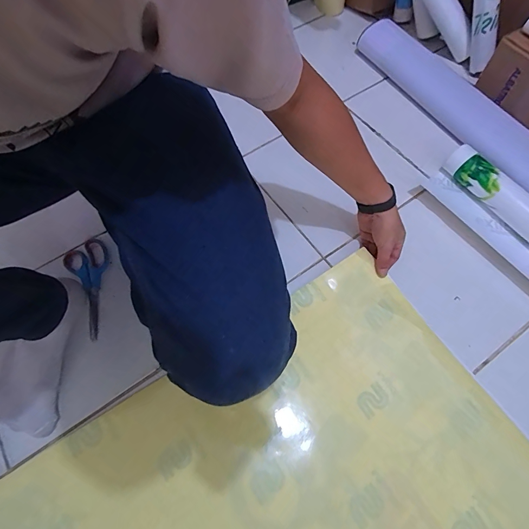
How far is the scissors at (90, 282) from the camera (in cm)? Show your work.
Edge pixels: (67, 252), (97, 338)
Actual size parallel to the image plane ≈ 16.8 cm
Apparent size = √((97 − 67)² + (338 − 252)²) = 91 px
Focal length ≈ 330 px
Distance = focal length × actual size / apparent size = 330 × 16.8 / 91 = 60.9 cm
